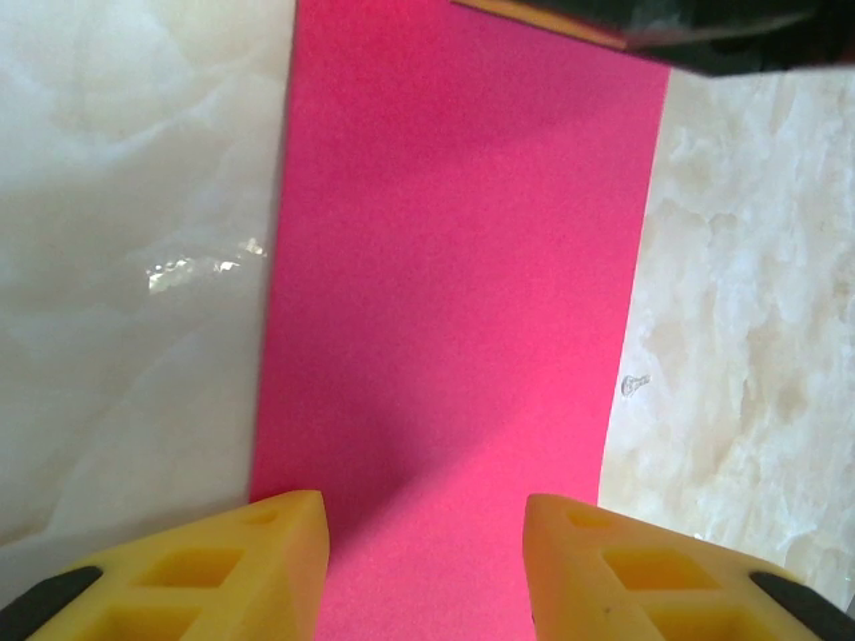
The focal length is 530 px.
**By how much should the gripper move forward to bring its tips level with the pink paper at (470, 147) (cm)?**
4.6 centimetres more.

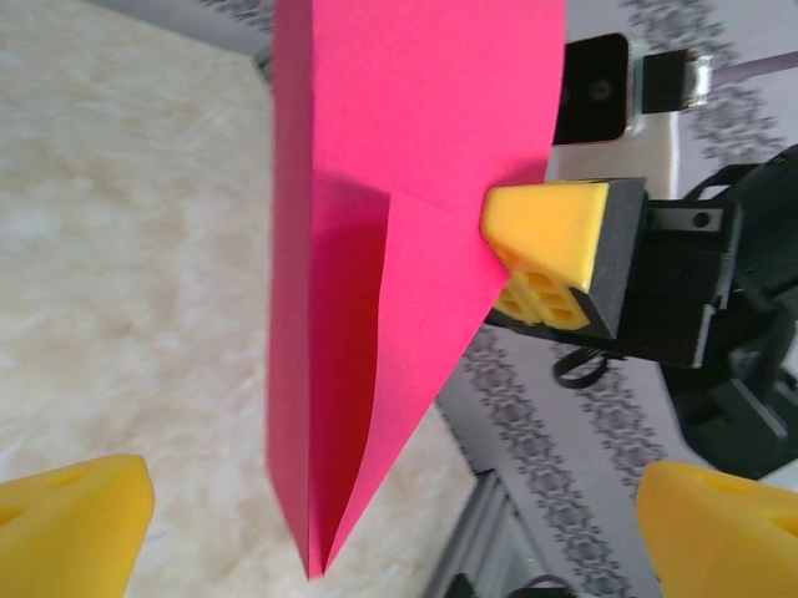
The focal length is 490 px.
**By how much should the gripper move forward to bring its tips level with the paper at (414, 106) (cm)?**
6.3 centimetres more.

